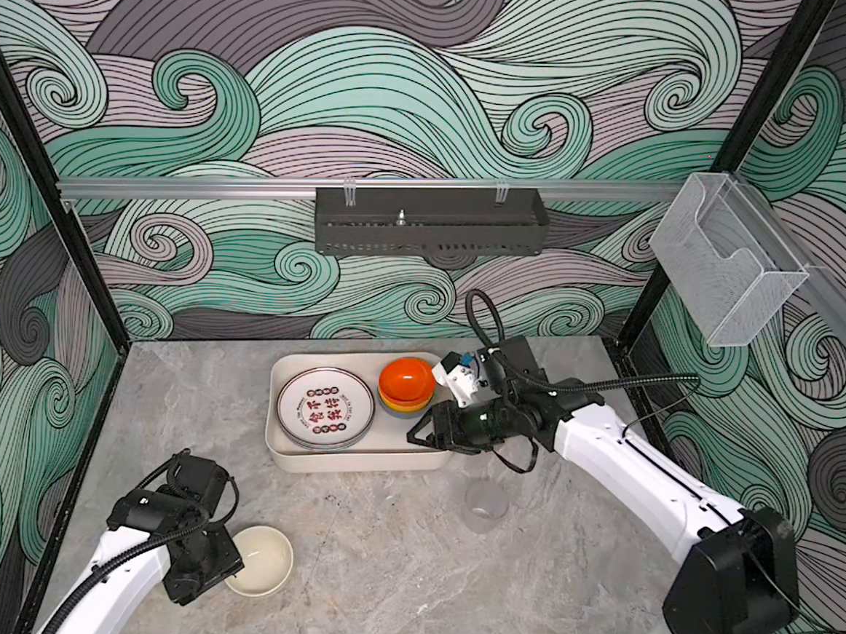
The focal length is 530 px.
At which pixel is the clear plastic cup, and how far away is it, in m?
(484, 508), 0.965 m
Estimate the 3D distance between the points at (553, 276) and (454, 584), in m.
0.689
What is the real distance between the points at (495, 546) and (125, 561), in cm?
63.7
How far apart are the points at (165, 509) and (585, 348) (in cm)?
106.4
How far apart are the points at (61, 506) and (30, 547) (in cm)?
10.9
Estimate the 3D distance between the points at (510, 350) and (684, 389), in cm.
64.8
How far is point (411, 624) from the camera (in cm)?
84.0
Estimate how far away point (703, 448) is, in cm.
102.6
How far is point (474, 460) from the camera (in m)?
1.047
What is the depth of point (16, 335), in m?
0.900
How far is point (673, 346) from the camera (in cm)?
112.0
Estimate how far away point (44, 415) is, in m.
0.979
